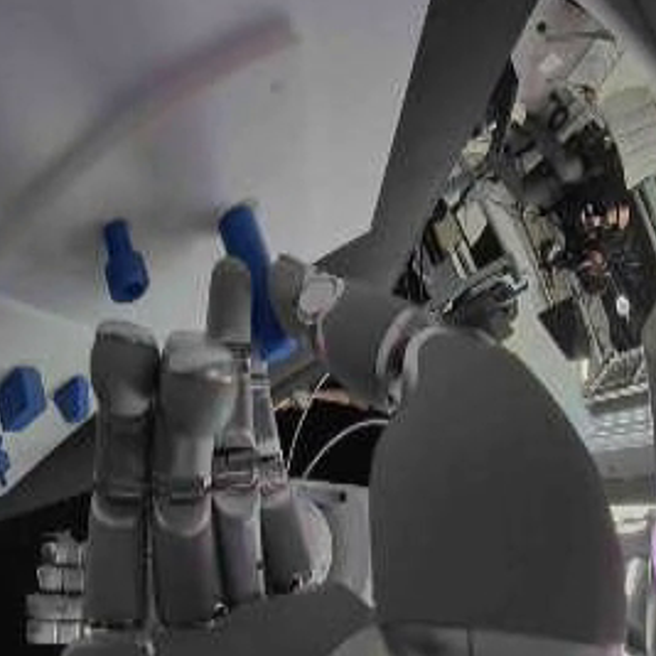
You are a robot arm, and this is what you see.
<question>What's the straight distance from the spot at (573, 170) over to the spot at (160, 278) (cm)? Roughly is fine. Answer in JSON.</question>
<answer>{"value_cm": 247}</answer>
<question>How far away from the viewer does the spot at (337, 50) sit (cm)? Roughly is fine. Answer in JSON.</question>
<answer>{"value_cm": 9}</answer>
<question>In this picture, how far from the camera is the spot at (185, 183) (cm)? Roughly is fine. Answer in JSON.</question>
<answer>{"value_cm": 10}</answer>
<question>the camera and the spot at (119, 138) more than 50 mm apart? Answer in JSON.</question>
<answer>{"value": true}</answer>
